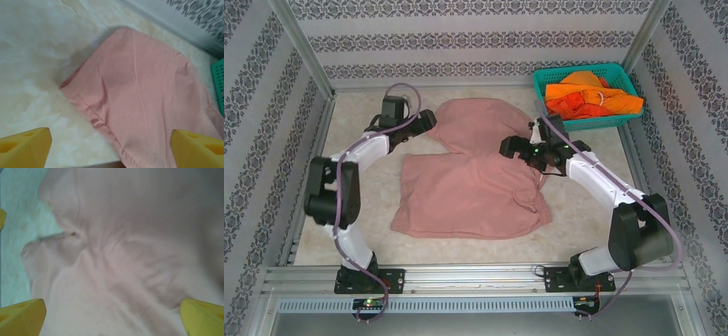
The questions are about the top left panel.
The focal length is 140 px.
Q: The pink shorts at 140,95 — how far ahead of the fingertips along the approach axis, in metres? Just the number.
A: 0.164
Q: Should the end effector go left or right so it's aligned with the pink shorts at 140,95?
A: right
